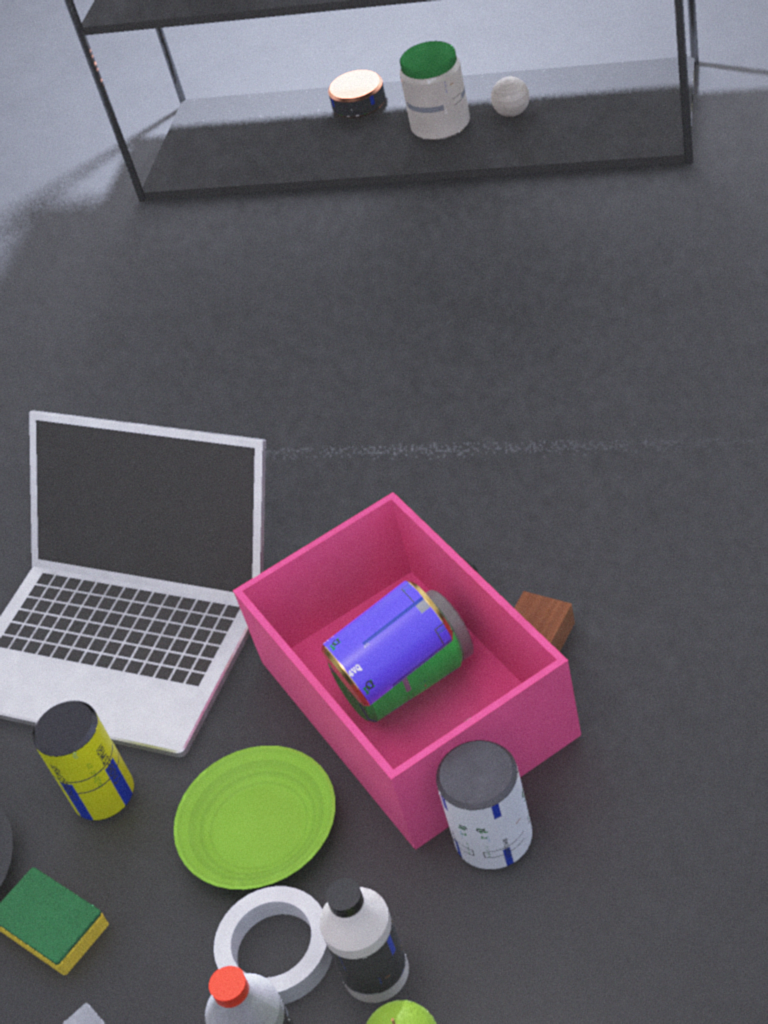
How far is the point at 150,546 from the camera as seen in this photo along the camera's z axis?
173.9 centimetres

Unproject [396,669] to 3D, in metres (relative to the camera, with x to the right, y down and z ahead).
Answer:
(0.012, 0.149, 1.450)

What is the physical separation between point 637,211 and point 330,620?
773 mm

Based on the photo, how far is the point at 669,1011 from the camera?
1301mm

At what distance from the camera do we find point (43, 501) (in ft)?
5.86

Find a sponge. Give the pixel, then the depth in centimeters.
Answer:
(50, 920), 145.3 centimeters

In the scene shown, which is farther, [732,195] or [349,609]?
[732,195]

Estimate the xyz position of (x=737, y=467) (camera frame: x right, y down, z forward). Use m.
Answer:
(0.395, -0.050, 1.715)

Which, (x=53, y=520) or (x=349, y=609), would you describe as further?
(x=53, y=520)

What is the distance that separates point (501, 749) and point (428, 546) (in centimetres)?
28.0

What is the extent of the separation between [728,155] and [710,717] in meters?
0.94

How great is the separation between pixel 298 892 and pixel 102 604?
0.47 metres

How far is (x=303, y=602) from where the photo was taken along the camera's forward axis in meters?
1.63

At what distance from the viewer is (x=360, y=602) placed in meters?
1.68

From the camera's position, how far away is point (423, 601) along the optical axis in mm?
1452

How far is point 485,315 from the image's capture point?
198.5 cm

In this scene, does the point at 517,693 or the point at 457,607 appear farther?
the point at 457,607

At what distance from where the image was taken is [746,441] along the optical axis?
174.0 cm
